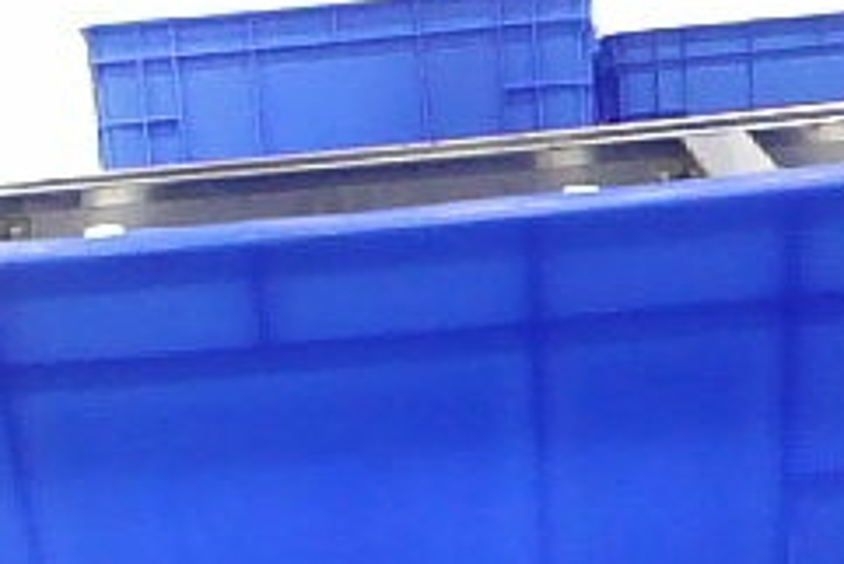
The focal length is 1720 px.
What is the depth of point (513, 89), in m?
1.48
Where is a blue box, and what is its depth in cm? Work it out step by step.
Position in the image: (457, 64)
Opposite edges: (95, 99), (593, 52)
Size in the image = sqrt((593 - 95)**2 + (99 - 52)**2) = 500 px
Actual size ~ 42.7 cm
Depth = focal length * actual size / size in the image = 1720 * 42.7 / 500 = 146.9 cm
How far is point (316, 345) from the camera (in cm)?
44.3
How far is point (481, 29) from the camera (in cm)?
146.6
